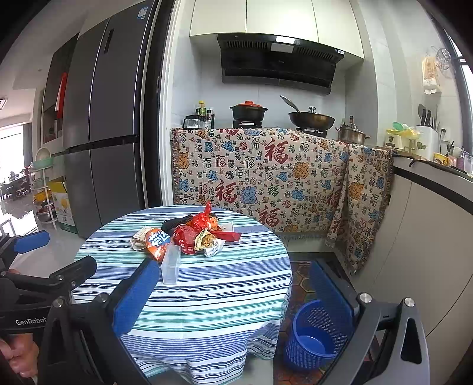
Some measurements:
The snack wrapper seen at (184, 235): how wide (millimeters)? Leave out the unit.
63

